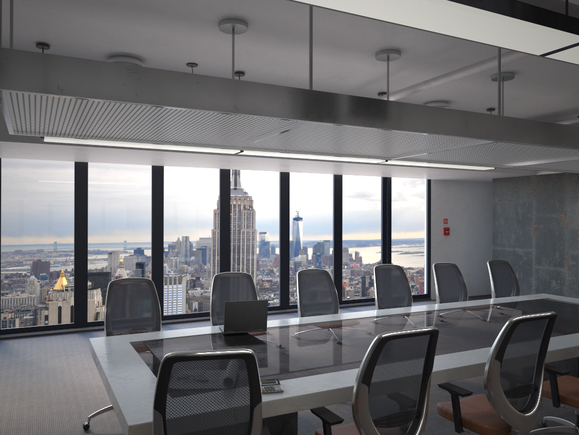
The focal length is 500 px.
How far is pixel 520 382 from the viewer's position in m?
3.13

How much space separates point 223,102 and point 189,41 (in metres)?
2.19

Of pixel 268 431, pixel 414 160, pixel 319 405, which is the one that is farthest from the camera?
pixel 414 160

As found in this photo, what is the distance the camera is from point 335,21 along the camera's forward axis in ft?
13.7

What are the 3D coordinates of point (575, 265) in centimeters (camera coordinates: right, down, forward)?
(495, 83, 868)

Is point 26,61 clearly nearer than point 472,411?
Yes

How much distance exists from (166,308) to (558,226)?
6.99m

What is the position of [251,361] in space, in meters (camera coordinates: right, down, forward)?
(-0.16, 0.62, 2.15)

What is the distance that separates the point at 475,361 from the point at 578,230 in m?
6.49

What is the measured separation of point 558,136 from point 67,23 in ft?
13.7

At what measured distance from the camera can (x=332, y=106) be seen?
3.09 meters

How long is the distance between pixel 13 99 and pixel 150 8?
5.68 feet

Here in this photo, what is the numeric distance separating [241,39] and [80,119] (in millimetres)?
2023

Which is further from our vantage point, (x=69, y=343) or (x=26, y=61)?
(x=69, y=343)

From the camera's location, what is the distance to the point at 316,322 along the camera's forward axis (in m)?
4.65

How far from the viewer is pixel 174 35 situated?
177 inches

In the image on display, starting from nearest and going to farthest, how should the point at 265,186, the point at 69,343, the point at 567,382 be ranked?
the point at 567,382 → the point at 69,343 → the point at 265,186

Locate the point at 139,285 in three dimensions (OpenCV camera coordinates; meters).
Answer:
(-1.36, 0.61, 4.56)

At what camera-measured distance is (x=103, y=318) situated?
7.75m

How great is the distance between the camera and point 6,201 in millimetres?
7168

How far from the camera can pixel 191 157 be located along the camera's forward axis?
268 inches

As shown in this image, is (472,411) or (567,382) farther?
(567,382)

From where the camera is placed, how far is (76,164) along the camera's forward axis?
7573mm
